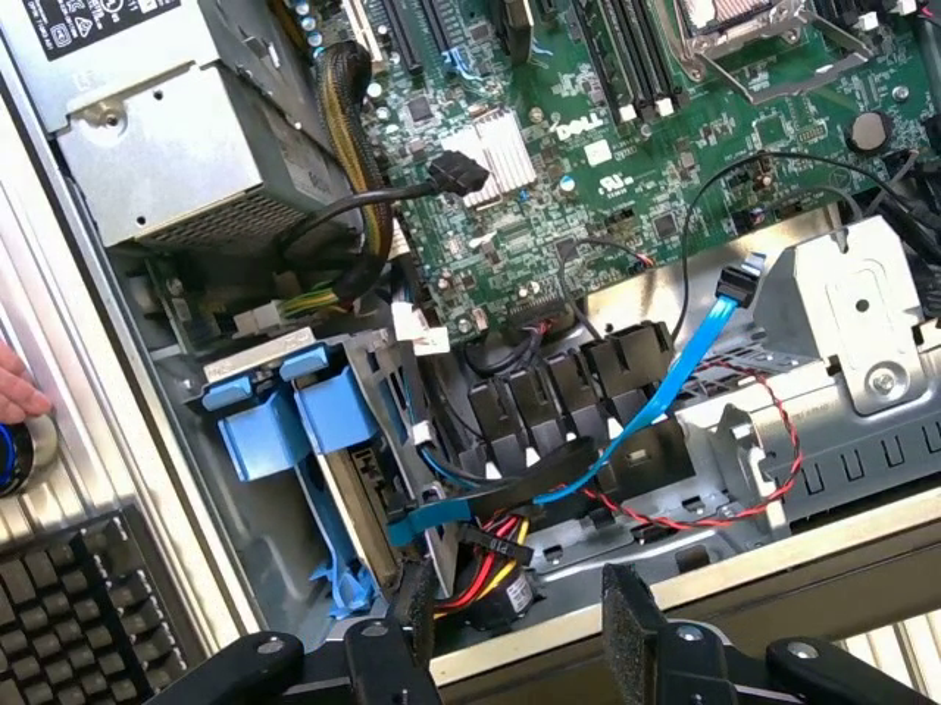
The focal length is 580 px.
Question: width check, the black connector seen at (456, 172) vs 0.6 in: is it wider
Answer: yes

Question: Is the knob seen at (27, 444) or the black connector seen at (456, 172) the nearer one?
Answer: the black connector

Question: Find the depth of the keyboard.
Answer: around 14.4 in

